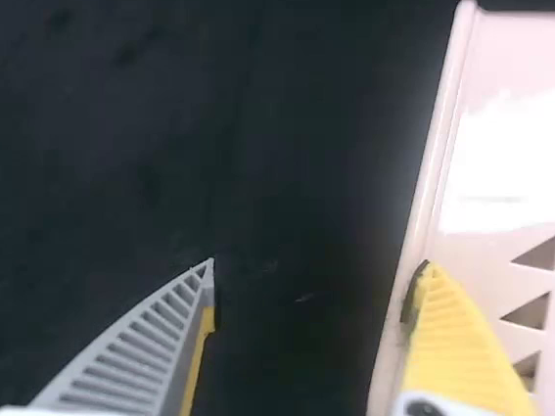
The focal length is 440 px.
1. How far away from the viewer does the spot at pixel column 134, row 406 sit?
approx. 8.1 cm
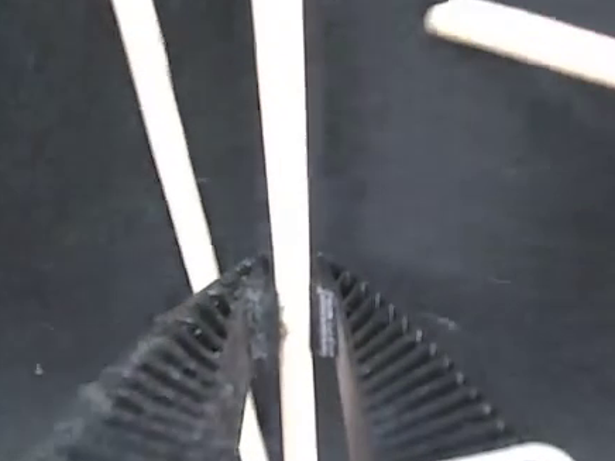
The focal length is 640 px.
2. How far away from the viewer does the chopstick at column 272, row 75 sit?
approx. 11.4 cm
